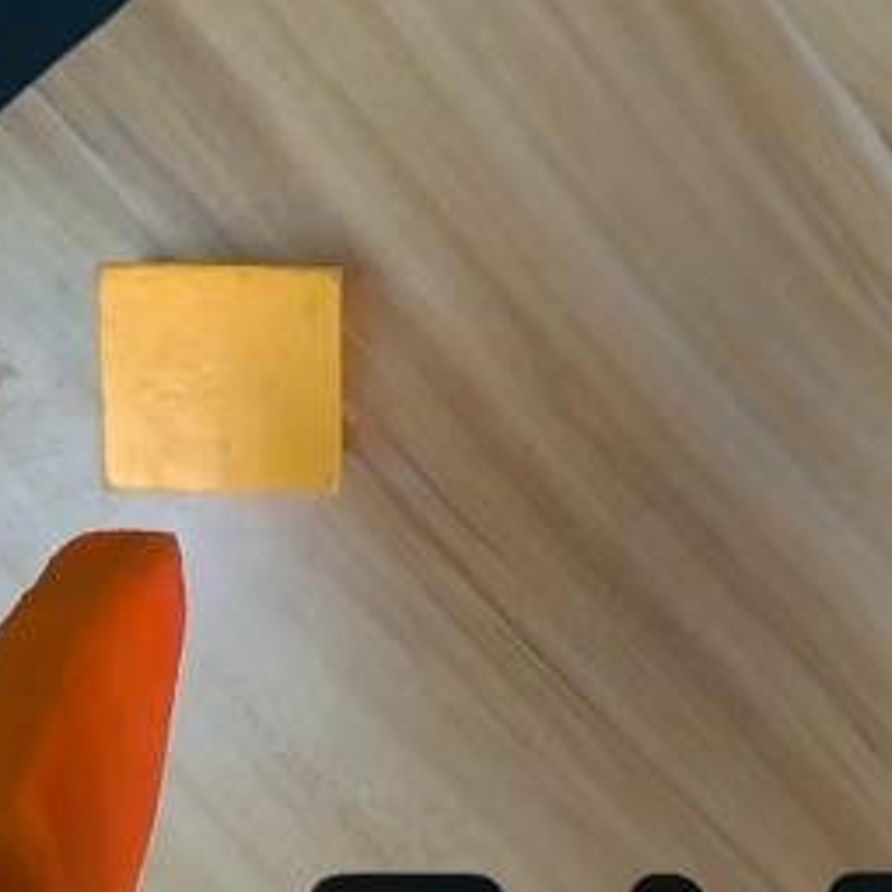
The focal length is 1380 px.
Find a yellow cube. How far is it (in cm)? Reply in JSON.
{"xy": [218, 358], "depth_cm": 24.0}
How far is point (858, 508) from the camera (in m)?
0.287
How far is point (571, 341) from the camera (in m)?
0.276
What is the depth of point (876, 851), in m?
0.300
